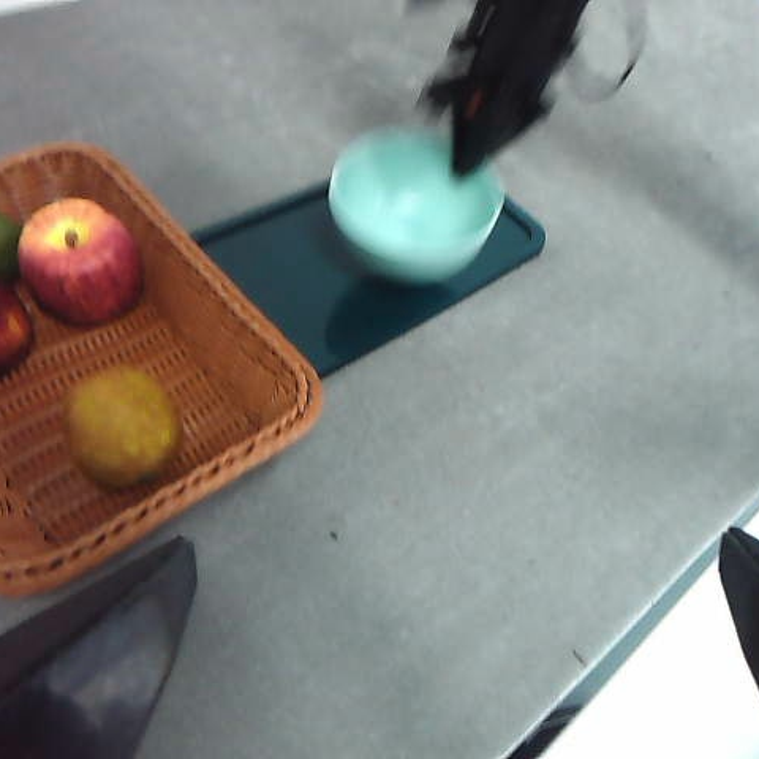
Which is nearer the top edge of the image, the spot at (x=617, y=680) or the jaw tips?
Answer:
The jaw tips.
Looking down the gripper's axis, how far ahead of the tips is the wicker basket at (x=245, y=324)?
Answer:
About 312 mm.
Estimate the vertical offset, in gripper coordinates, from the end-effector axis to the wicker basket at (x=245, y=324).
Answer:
49 mm down.
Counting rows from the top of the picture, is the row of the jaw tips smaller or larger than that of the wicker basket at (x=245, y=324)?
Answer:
Larger.
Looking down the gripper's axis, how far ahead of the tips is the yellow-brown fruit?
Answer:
About 253 mm.
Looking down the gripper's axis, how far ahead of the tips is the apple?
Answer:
About 322 mm.
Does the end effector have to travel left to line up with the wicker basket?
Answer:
Yes.
